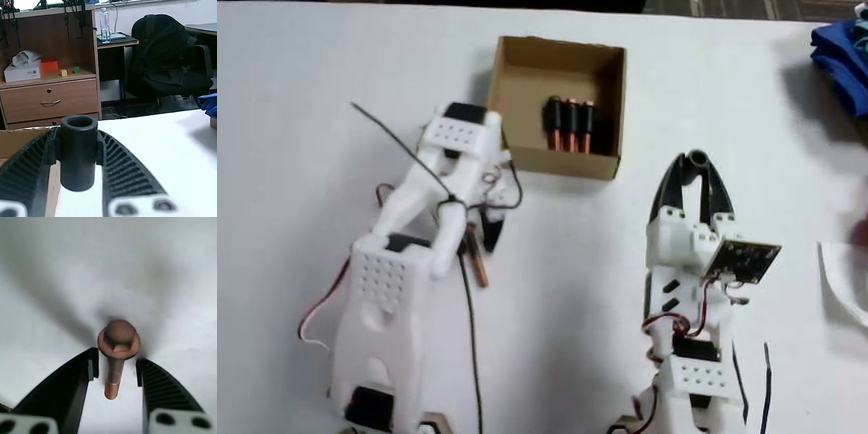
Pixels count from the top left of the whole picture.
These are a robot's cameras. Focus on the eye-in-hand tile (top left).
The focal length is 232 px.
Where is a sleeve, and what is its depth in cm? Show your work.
Pixel: (78, 163)
Opposite edges: (56, 153), (97, 153)
Size in pixels = 97 − 56 = 41 px
Real size ≈ 2.2 cm
Depth = focal length × real size ÷ size in pixels = 232 × 2.2 ÷ 41 = 12.4 cm
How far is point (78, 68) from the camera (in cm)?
106.4
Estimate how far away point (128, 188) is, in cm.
8.6
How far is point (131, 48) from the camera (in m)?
1.472
